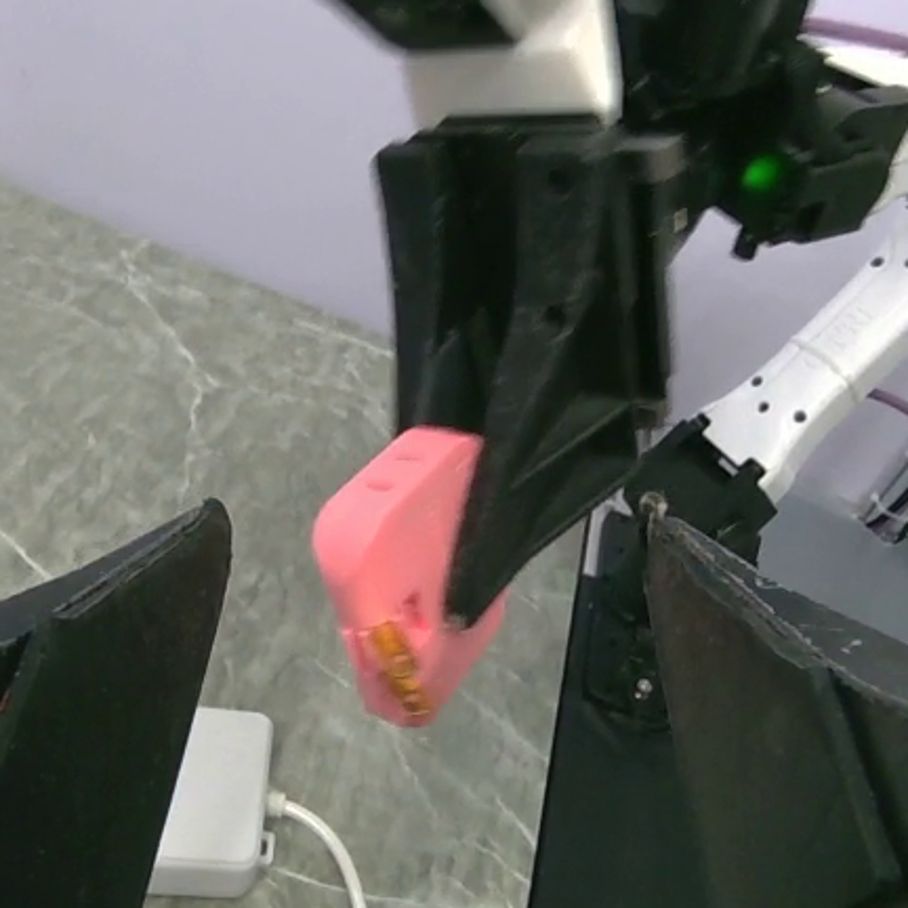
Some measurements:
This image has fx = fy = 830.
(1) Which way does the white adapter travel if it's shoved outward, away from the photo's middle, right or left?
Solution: left
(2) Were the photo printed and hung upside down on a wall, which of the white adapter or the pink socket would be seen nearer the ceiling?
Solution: the white adapter
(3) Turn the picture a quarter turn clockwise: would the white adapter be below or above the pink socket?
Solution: above
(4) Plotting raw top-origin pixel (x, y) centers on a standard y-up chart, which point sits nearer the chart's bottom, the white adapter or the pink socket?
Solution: the pink socket
